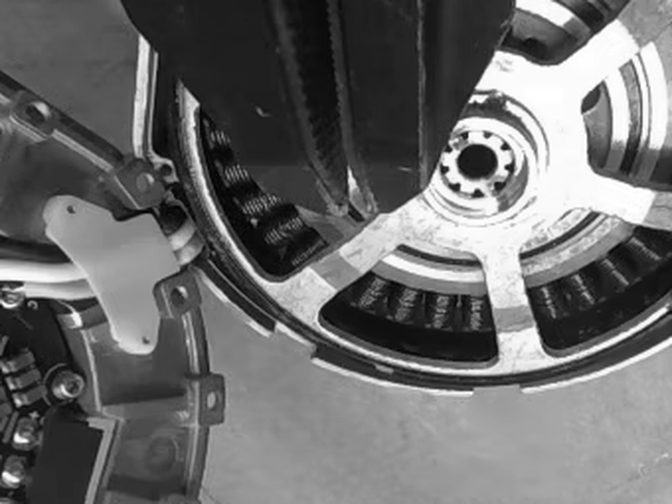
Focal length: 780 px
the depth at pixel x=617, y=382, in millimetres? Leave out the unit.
168
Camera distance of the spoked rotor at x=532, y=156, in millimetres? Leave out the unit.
106
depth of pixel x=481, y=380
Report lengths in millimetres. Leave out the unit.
129
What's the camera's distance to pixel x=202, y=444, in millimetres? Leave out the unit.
123
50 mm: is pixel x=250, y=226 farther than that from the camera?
yes
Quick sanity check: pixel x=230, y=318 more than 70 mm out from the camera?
yes
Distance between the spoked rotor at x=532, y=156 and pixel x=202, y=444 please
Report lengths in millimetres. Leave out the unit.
66
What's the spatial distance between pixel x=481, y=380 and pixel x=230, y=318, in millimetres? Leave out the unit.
63
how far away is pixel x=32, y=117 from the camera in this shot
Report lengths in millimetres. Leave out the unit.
109
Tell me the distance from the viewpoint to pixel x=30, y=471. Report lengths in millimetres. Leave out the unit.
108
